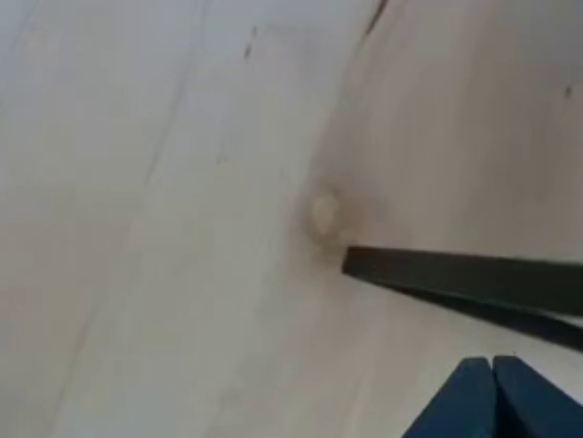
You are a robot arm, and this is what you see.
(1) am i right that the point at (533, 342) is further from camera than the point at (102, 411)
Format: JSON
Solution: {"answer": true}
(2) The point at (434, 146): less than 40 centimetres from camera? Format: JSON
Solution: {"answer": true}
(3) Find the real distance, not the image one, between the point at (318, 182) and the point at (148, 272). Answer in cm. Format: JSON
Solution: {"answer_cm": 6.6}
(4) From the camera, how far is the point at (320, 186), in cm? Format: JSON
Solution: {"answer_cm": 24.9}
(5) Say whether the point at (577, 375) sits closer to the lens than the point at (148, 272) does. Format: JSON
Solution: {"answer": false}
